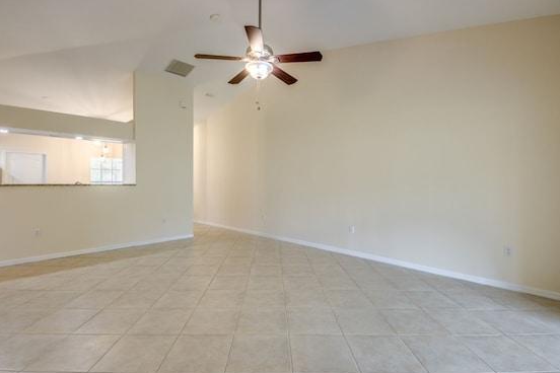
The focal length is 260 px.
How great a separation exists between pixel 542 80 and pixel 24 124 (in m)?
6.72

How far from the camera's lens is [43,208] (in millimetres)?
4024

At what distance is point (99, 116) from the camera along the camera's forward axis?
283 inches

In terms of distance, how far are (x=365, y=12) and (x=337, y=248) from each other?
3520 mm

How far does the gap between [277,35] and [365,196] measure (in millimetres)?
2865

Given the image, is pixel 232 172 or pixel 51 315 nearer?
pixel 51 315

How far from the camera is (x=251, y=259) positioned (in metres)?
4.18

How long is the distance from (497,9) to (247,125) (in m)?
4.73

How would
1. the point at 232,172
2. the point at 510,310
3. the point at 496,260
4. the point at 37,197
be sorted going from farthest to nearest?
1. the point at 232,172
2. the point at 37,197
3. the point at 496,260
4. the point at 510,310

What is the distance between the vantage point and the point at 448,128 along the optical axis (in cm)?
356

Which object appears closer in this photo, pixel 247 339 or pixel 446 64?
pixel 247 339

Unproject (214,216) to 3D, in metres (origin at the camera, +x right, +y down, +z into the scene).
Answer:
(-1.92, 0.90, 7.67)

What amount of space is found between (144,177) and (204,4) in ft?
10.6

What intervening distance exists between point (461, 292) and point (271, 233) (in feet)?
12.2

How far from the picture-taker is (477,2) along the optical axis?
298cm

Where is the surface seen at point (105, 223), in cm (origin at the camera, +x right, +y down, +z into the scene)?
(-315, 68, 467)

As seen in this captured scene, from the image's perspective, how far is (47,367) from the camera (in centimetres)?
162

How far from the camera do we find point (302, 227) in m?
5.27

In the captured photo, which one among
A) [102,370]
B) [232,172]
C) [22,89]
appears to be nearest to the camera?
[102,370]

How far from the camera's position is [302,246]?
16.8 ft

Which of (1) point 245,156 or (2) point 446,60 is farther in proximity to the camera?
(1) point 245,156

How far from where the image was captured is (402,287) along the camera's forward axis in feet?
10.2

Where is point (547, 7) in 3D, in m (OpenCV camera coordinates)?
(2.78, -1.85, 2.90)
